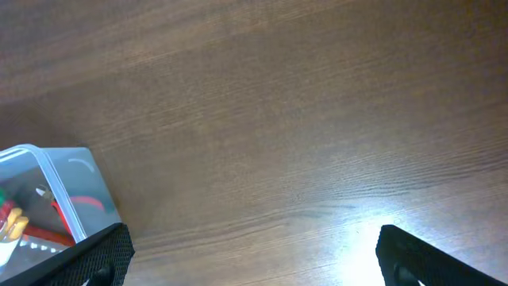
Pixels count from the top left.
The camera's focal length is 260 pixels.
(1) Do I correct left or right to get aligned with the container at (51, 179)? Tell me briefly.
Solution: Hmm, left.
(2) Is the gripper going to be short of the container even after moving 0.4 m in the direction it points? Return a boolean.
Solution: False
